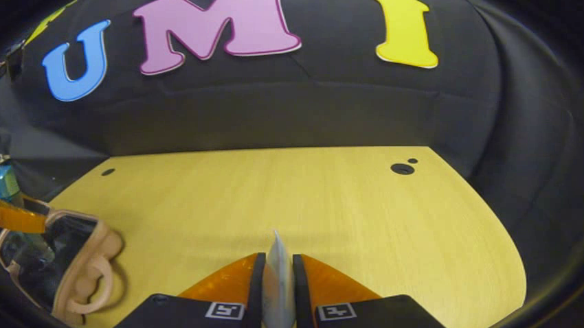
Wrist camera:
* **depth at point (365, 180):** 0.388 m
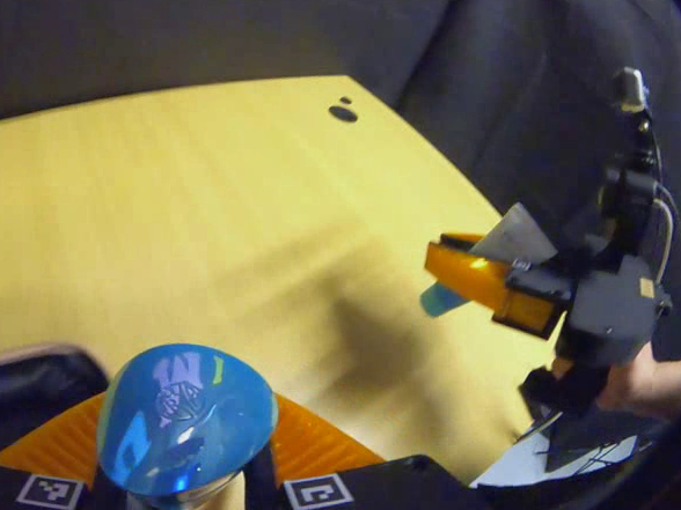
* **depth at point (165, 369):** 0.091 m
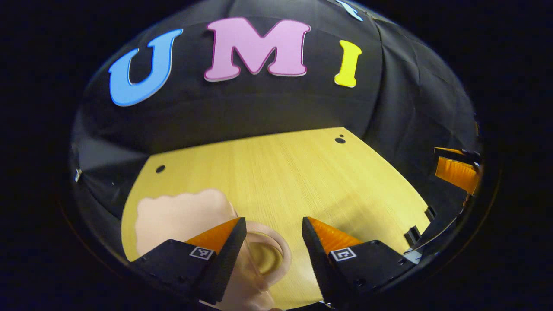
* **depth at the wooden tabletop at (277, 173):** 0.375 m
